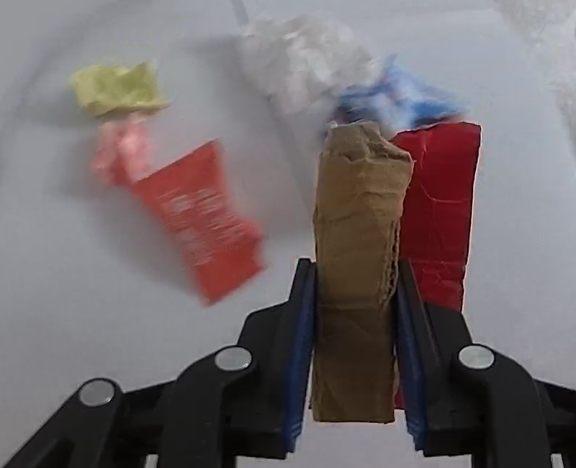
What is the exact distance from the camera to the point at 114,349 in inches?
9.09

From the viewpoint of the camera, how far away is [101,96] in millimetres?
266

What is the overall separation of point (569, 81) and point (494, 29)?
134.2 cm

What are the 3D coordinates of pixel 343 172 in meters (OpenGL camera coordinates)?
(0.014, 0.016, -0.111)

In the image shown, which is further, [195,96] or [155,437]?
[195,96]

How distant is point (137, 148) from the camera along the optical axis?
254 mm

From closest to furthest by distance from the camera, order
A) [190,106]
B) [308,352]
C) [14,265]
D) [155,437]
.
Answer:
[155,437], [308,352], [14,265], [190,106]

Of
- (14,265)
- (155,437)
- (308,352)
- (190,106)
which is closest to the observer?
(155,437)

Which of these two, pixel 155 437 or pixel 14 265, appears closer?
pixel 155 437

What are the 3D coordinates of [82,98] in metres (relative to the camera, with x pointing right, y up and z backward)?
(-0.141, 0.085, -0.265)

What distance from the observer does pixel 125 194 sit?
0.867ft

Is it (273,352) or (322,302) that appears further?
(322,302)

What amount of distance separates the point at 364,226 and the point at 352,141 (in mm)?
24

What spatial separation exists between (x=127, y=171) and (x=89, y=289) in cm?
7.4

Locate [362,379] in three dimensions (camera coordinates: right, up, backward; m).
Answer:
(0.018, -0.037, -0.107)

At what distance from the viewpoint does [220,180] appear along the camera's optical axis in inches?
9.73

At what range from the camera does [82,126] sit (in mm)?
279

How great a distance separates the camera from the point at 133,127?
0.26 metres

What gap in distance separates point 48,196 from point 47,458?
0.24 m

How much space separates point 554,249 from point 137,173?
279mm

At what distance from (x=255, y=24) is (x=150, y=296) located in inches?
8.00

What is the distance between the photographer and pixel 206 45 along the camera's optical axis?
1.019ft

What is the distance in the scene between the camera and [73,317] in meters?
0.23
